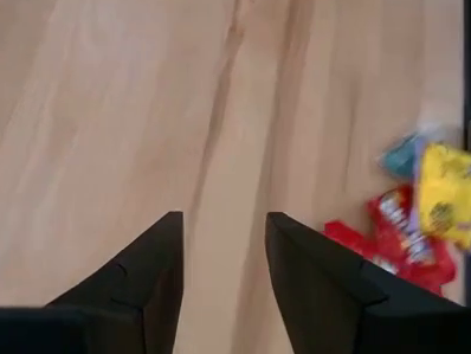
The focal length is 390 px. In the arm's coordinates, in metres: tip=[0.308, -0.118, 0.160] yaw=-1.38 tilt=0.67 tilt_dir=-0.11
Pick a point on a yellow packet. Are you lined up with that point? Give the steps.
Yellow packet: pixel (455, 172)
Where the gripper would land, going straight down: (157, 258)
Offset right in the image ≈ 0.234 m
Offset up in the image ≈ 0.068 m
Image right, in the arm's axes = (cos(yaw), sin(yaw)) = (cos(-1.38), sin(-1.38)) = (0.190, -0.982)
Image up, in the arm's axes = (-sin(yaw), cos(yaw)) = (0.982, 0.190)
Move = offset right × image right + offset up × image up = 0.234 × (0.190, -0.982) + 0.068 × (0.982, 0.190) = (0.111, -0.217) m
Target = tip + move = (0.308, -0.118) + (0.111, -0.217) = (0.419, -0.335) m
Length of the move = √(0.111² + (-0.217)²) = 0.244 m
Lined up (within 0.02 m)? 0.244 ≥ 0.02, so no
